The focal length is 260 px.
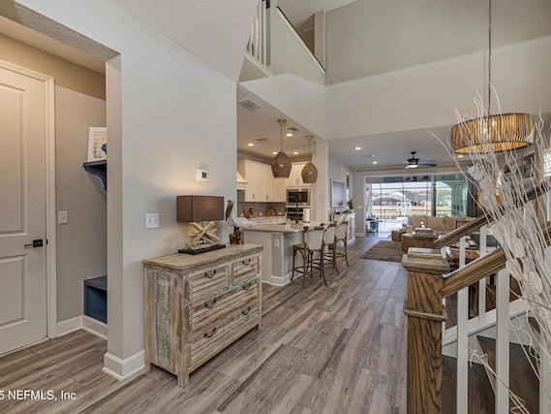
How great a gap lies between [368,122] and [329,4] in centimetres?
274

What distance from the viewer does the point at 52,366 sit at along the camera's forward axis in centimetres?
210

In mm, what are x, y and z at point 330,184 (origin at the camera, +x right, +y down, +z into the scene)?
(1635, -660, 7583)

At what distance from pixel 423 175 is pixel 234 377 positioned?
9573 mm

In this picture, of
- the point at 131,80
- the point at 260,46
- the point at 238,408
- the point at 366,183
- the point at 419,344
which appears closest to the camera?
the point at 419,344

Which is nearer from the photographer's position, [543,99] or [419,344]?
[419,344]

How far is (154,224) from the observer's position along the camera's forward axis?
218cm

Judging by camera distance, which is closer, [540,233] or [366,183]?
[540,233]

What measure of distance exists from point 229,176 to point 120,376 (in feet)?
6.49

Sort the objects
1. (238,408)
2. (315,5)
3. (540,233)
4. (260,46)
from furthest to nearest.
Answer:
(315,5) → (260,46) → (238,408) → (540,233)

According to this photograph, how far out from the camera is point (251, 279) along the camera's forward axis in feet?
8.25

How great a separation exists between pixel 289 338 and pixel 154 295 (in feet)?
4.39

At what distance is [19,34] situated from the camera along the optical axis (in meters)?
2.26

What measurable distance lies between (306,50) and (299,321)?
4.53 m

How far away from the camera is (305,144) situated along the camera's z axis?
6.19 meters

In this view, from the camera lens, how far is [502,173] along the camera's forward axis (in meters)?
0.78

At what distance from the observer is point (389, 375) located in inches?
78.3

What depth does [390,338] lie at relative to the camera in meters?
2.53

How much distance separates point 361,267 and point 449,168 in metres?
6.04

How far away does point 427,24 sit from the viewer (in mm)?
4695

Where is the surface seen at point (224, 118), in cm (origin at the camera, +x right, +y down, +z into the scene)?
(-56, -96, 282)

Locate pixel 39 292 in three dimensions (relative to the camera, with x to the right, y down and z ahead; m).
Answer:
(-2.23, 0.81, 2.47)

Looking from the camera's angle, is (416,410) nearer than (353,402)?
Yes
